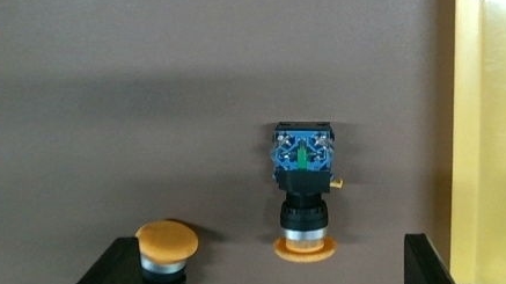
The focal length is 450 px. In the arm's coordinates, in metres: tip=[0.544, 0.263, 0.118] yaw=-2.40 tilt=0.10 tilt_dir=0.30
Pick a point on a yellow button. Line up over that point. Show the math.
Yellow button: pixel (306, 189)
Spot straight below the gripper: (296, 172)
Error right in the image ≈ 0.005 m
Error up in the image ≈ -0.010 m
Image right, in the arm's axes = (cos(yaw), sin(yaw)) = (cos(-2.40), sin(-2.40)) = (-0.737, -0.675)
Image up, in the arm's axes = (-sin(yaw), cos(yaw)) = (0.675, -0.737)
Move = error right * image right + error up * image up = 0.005 * (-0.737, -0.675) + (-0.010) * (0.675, -0.737) = (-0.010, 0.004) m
New position = tip + move = (0.544, 0.263) + (-0.010, 0.004) = (0.534, 0.267) m
Distance to move = sqrt((-0.010)^2 + 0.004^2) = 0.011 m
Lined up already (within 0.02 m)? 0.011 < 0.02, so yes
